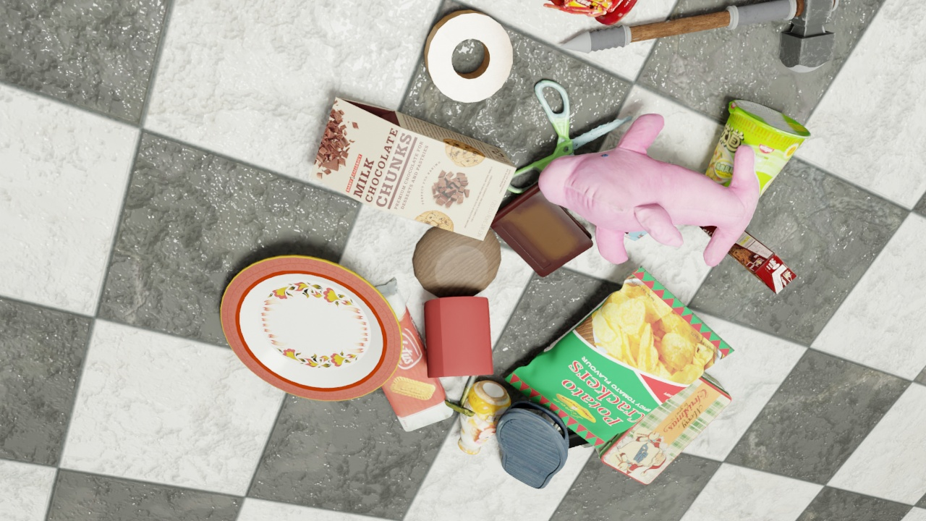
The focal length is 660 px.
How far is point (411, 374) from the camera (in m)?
0.87
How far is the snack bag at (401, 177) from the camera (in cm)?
75.1
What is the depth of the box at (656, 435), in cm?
103.7
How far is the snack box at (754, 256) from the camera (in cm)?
84.9
